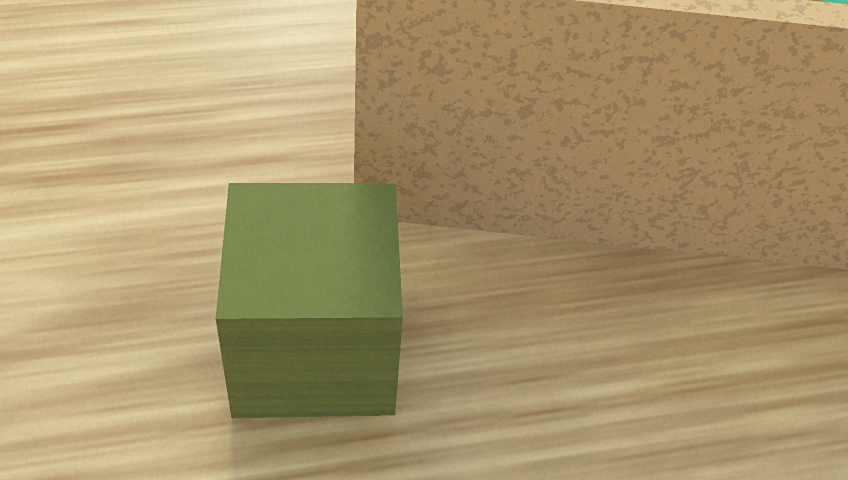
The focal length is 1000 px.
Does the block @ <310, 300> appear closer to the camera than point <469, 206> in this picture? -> Yes
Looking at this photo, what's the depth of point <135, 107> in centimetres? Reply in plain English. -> Approximately 28.9 centimeters.
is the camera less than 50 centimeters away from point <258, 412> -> Yes
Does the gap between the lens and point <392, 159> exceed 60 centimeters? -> No
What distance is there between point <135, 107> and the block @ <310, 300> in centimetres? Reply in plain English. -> roughly 11.9 centimeters
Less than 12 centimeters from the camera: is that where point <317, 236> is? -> No
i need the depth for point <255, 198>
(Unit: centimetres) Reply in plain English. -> Somewhere near 21.7 centimeters.
